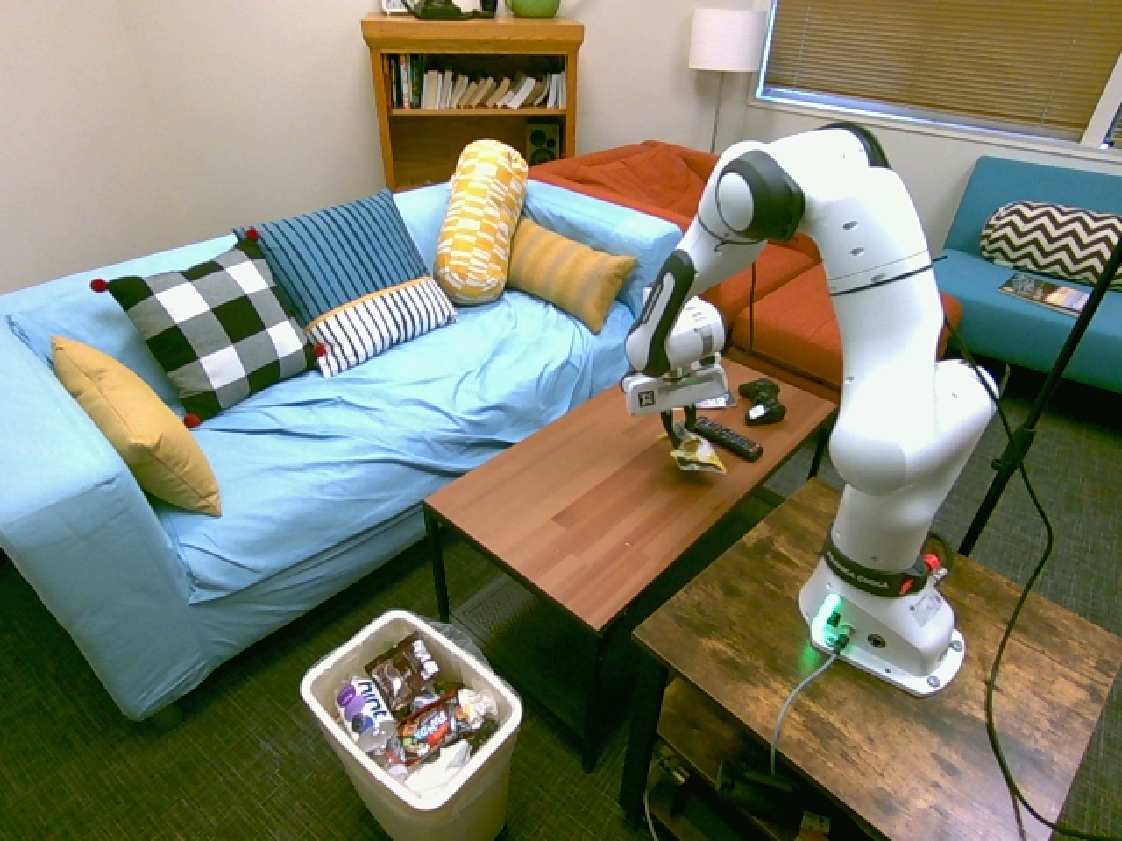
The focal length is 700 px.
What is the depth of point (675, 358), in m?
1.148
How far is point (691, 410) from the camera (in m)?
1.363
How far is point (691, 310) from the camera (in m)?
1.179
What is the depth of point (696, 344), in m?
1.159
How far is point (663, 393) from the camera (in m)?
1.331
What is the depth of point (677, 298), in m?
1.045
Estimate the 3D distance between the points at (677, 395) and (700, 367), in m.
0.073
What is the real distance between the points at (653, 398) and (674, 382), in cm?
5.1
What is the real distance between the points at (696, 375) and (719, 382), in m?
0.054
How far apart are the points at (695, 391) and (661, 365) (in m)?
0.220
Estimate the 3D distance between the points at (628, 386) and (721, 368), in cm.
17.7
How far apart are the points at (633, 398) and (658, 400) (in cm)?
4.9
